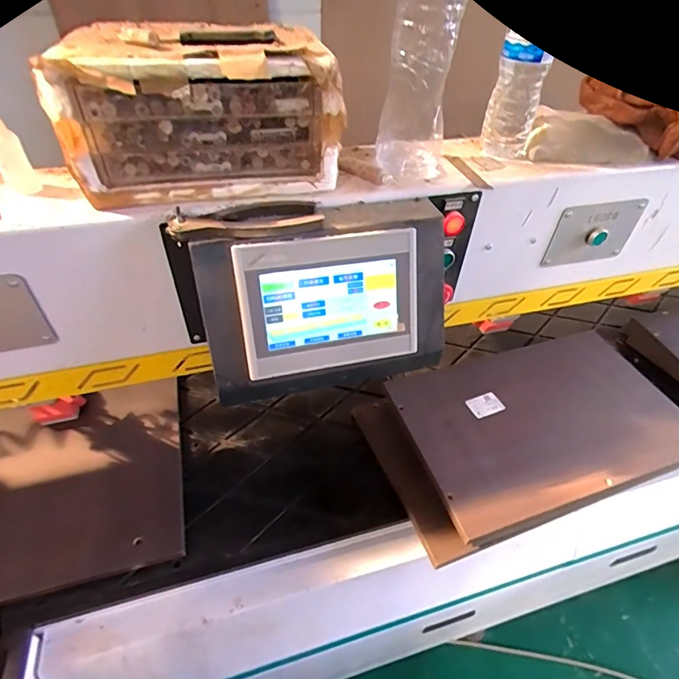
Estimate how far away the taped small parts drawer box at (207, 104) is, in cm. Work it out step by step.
Edge pixels: (42, 108), (342, 83)
Actual span ≈ 32.0 cm
Span in pixels = √((342 − 42)² + (108 − 83)²) = 301 px
Focal length ≈ 430 px
Depth = focal length × actual span ÷ span in pixels = 430 × 32.0 ÷ 301 = 45.7 cm
